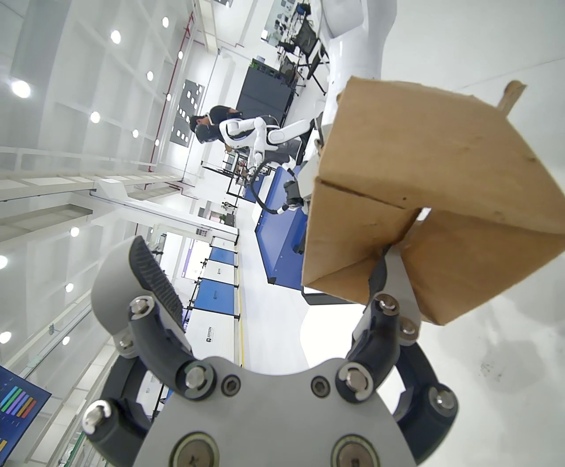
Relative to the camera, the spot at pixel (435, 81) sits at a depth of 1.3 meters.
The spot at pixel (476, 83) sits 1.0 meters from the camera.
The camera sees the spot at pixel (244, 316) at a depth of 4.3 meters.
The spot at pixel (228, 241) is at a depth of 8.6 meters.
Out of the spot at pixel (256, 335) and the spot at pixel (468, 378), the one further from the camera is the spot at pixel (256, 335).
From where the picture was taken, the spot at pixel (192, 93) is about 8.7 meters away.
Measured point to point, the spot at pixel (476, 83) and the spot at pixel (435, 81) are 0.4 meters apart.
